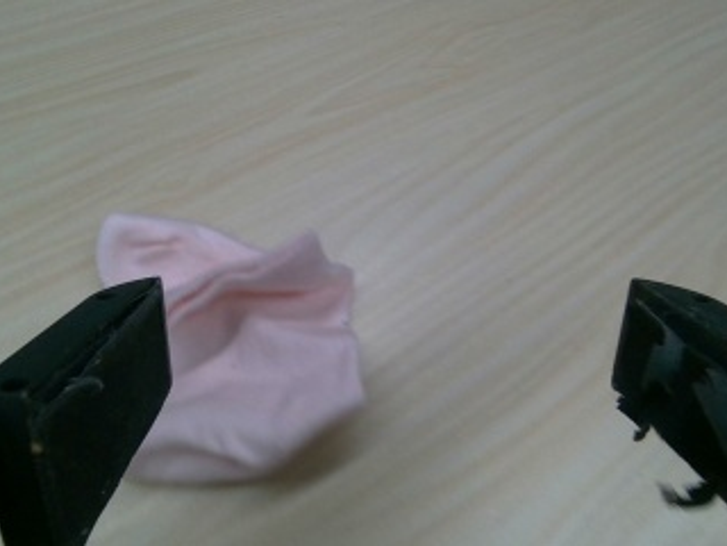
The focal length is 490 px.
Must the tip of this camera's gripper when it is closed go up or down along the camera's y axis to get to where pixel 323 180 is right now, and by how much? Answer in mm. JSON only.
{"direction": "up", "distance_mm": 50}

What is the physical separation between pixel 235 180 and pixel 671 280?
201mm

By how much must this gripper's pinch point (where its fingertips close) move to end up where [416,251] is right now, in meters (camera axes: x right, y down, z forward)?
(0.017, -0.017, 0.101)

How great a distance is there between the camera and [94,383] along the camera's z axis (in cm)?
6.8

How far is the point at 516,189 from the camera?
9.37 inches

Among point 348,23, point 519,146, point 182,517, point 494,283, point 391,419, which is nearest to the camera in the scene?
point 182,517

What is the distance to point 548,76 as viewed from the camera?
0.280m

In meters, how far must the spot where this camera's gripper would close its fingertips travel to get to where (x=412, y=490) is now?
0.088

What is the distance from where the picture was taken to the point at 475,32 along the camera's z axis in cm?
29.2

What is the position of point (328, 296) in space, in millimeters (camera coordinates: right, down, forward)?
(-14, 10, 199)

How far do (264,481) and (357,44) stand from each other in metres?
0.229

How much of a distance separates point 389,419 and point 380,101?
0.530ft

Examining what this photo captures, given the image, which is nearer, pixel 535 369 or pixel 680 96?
pixel 535 369

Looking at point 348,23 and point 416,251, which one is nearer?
point 416,251

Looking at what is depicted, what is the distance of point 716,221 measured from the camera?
0.242m

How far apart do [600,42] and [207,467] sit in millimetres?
315

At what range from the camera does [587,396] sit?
0.631 feet

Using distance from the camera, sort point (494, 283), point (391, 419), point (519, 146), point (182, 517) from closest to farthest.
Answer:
point (182, 517), point (391, 419), point (494, 283), point (519, 146)

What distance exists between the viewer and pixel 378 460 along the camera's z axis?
172 millimetres

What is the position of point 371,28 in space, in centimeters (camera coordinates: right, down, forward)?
(0.4, -14.1, 28.4)

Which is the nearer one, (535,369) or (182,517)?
(182,517)

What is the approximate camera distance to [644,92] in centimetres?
28.3

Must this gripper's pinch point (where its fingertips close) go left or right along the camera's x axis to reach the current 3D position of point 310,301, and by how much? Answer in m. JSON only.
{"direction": "left", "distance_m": 0.028}

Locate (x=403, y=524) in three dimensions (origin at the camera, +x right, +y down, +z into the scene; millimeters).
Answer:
(13, 84, 164)

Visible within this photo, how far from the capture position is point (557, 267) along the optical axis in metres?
0.219

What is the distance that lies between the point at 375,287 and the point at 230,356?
0.064 meters

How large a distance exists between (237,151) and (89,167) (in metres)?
0.065
